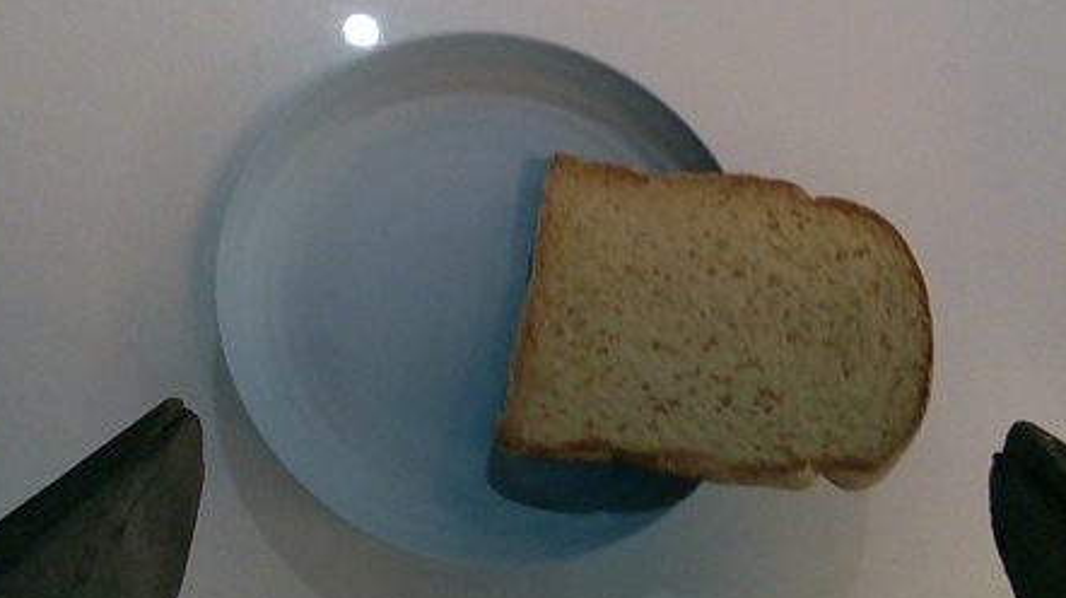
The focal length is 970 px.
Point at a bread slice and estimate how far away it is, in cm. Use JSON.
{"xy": [724, 329], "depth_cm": 33.0}
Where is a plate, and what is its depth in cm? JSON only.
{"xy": [375, 249], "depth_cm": 36.0}
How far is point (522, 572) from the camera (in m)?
0.327
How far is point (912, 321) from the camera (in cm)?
32.4
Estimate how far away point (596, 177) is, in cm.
36.1
